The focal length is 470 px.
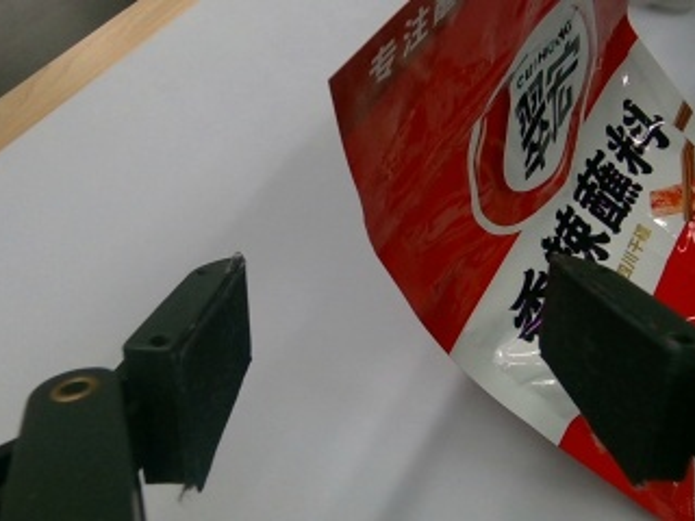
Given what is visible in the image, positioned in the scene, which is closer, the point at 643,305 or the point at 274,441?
the point at 643,305

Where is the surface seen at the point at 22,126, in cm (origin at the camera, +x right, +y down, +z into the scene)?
(-24.8, -10.2, 35.8)

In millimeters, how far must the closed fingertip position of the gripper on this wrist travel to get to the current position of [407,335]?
114

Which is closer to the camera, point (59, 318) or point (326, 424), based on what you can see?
point (326, 424)

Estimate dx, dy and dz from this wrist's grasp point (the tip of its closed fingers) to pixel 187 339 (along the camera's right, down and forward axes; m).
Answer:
(-0.034, 0.004, -0.042)

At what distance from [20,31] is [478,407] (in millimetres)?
1891

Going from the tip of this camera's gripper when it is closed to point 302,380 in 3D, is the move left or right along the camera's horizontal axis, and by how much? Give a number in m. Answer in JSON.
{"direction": "left", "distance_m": 0.030}

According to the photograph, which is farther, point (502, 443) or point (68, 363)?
point (68, 363)

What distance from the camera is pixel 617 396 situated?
0.266 feet

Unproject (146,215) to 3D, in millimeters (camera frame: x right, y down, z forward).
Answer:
(-118, -26, 276)

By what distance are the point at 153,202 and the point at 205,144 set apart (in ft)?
0.169

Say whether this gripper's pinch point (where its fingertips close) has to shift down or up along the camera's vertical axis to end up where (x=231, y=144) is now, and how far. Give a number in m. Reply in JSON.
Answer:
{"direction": "up", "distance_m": 0.081}

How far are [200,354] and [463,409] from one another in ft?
0.508

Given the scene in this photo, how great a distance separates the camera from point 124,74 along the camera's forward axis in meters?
0.348

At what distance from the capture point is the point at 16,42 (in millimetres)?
1476

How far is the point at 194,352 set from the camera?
0.237 feet

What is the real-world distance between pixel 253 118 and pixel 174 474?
272 millimetres

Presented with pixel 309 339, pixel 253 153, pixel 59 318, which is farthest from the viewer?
pixel 253 153

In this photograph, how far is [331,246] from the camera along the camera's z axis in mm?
252

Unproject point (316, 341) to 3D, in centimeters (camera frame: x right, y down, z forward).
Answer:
(-1.5, 3.9, 22.5)

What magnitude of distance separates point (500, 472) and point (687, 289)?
4.51 inches

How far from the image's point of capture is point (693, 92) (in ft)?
0.927

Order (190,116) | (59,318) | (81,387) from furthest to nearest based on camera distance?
(190,116)
(59,318)
(81,387)

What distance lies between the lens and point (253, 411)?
211 mm

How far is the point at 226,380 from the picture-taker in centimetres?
8.7

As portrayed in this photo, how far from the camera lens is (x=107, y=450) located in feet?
0.179

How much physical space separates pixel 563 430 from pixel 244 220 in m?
0.188
